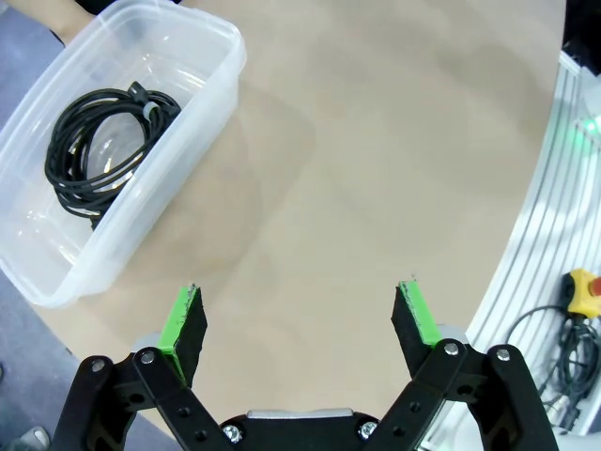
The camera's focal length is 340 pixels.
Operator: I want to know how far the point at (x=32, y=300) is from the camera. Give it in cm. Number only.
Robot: 23.1
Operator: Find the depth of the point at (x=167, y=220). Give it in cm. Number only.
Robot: 37.2
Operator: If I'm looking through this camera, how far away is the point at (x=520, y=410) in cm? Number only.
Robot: 6.9
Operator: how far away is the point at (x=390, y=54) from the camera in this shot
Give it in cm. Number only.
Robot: 42.6
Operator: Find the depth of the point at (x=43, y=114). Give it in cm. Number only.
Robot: 30.9
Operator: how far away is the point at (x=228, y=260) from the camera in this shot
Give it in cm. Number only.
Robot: 36.6
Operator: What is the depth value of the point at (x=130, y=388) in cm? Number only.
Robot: 9.1
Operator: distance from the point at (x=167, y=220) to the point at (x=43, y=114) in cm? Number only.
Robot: 21.2
